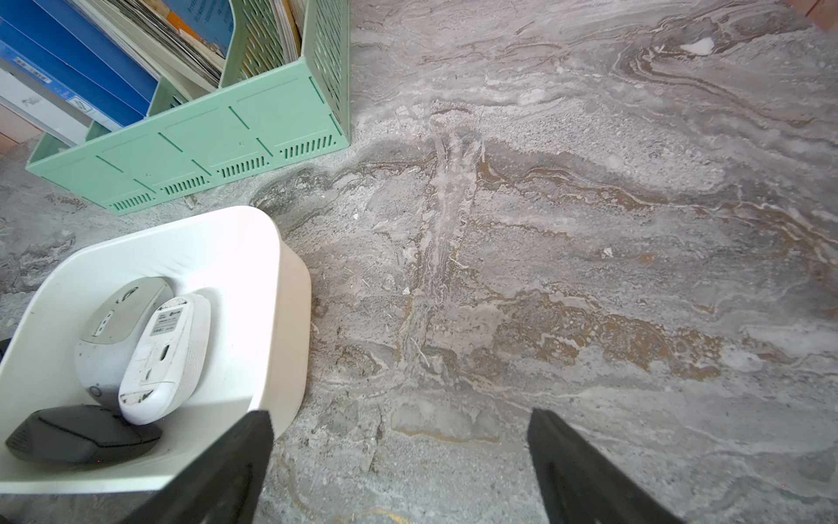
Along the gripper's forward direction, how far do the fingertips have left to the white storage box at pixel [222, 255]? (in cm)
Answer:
around 18.3 centimetres
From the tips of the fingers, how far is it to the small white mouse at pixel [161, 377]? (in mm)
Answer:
around 225 millimetres
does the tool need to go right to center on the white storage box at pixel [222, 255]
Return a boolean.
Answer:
false
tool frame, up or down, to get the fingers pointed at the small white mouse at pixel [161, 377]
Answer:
down
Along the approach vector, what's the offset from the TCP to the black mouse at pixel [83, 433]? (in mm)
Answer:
around 64 millimetres
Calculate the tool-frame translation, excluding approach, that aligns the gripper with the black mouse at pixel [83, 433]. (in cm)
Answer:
22.0 centimetres left / 10.2 centimetres down
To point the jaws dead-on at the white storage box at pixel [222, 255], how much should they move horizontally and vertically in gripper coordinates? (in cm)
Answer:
17.0 centimetres left / 3.3 centimetres down
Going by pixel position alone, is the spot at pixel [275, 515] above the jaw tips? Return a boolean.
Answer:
false
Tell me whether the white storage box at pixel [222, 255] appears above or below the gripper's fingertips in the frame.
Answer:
above
